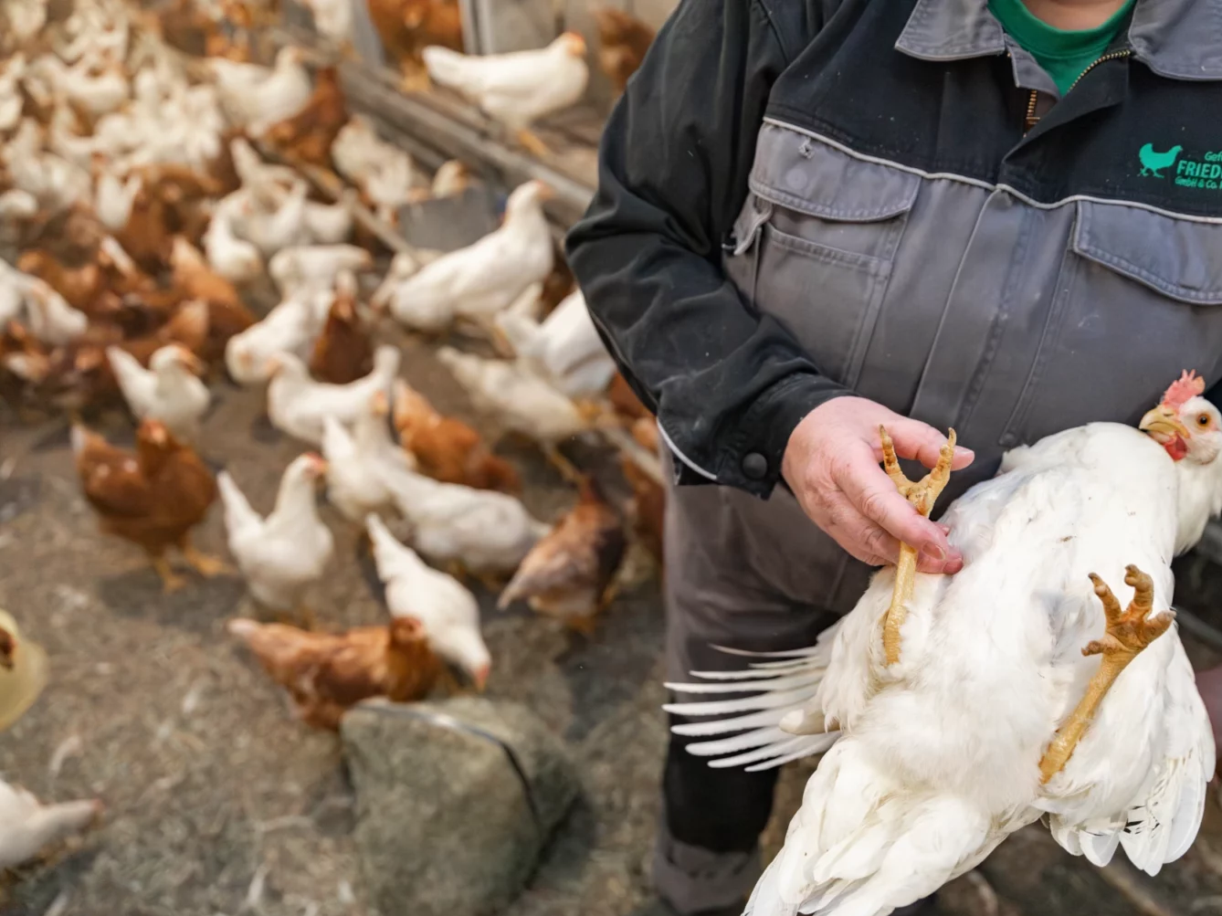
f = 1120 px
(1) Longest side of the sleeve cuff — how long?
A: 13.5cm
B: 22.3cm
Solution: A: 13.5cm
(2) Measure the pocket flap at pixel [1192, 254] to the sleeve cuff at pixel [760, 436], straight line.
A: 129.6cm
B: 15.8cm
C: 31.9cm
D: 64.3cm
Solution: C: 31.9cm
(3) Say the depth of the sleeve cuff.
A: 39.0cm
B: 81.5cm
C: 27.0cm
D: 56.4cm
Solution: B: 81.5cm
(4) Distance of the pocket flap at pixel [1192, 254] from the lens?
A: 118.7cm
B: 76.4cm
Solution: B: 76.4cm
